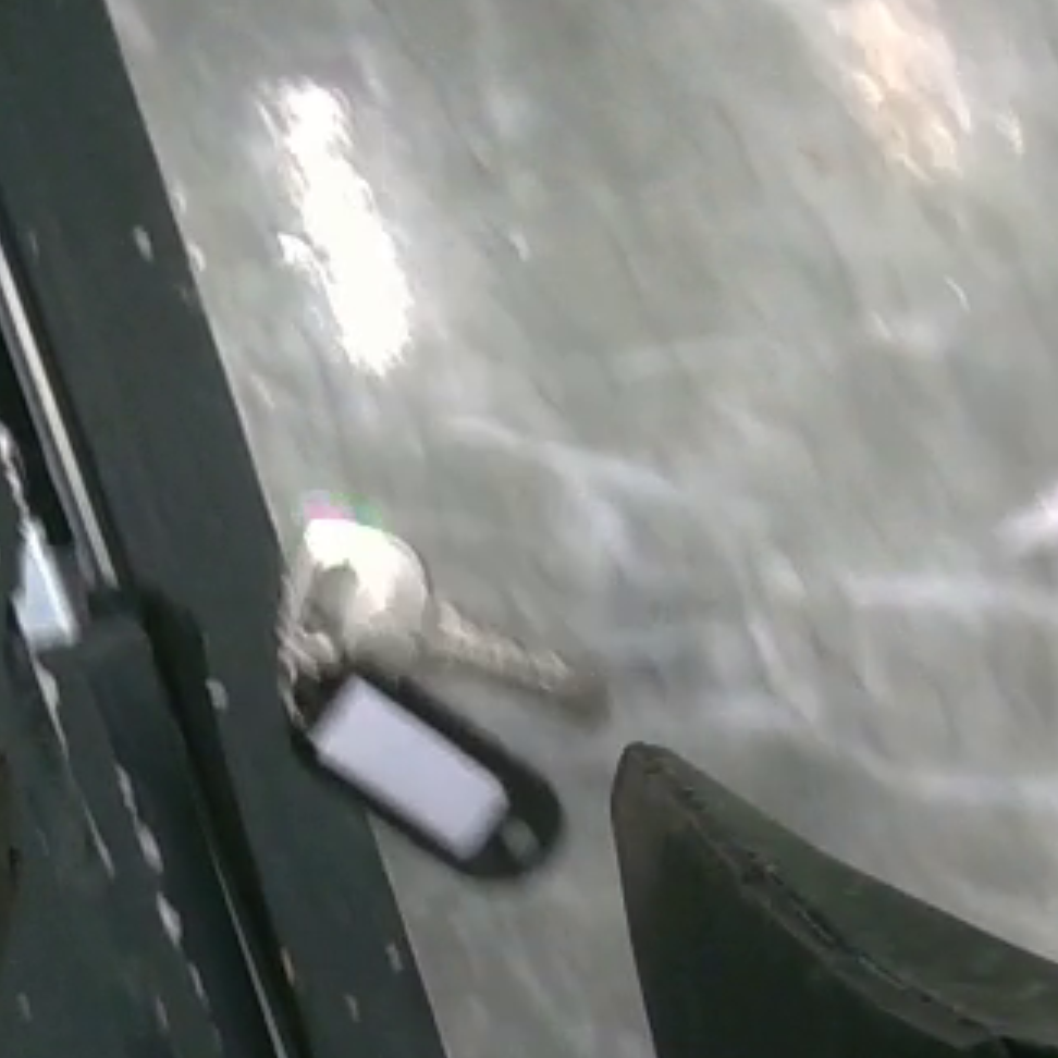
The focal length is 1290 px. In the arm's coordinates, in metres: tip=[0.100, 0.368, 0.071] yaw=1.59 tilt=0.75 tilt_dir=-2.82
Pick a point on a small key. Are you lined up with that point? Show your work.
Small key: pixel (370, 605)
Going straight down, the gripper lands at: (423, 673)
Gap right in the image ≈ -0.009 m
Gap up in the image ≈ 0.011 m
Image right, in the arm's axes = (cos(yaw), sin(yaw)) = (cos(1.59), sin(1.59)) = (-0.019, 1.000)
Image up, in the arm's axes = (-sin(yaw), cos(yaw)) = (-1.000, -0.019)
Move = gap right · image right + gap up · image up = -0.009 · (-0.019, 1.000) + 0.011 · (-1.000, -0.019) = (-0.011, -0.009) m
Goal = tip + move = (0.100, 0.368) + (-0.011, -0.009) = (0.089, 0.359) m
Length of the move = √((-0.011)² + (-0.009)²) = 0.014 m
Lined up (within 0.02 m)? 0.014 < 0.02, so yes
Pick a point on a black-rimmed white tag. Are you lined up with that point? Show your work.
Black-rimmed white tag: pixel (383, 739)
Going straight down, the gripper lands at: (423, 673)
Gap right in the image ≈ -0.006 m
Gap up in the image ≈ -0.011 m
Image right, in the arm's axes = (cos(yaw), sin(yaw)) = (cos(1.59), sin(1.59)) = (-0.019, 1.000)
Image up, in the arm's axes = (-sin(yaw), cos(yaw)) = (-1.000, -0.019)
Move = gap right · image right + gap up · image up = -0.006 · (-0.019, 1.000) + (-0.011) · (-1.000, -0.019) = (0.011, -0.006) m
Goal = tip + move = (0.100, 0.368) + (0.011, -0.006) = (0.111, 0.362) m
Length of the move = √(0.011² + (-0.006)²) = 0.013 m
Lined up (within 0.02 m)? 0.013 < 0.02, so yes
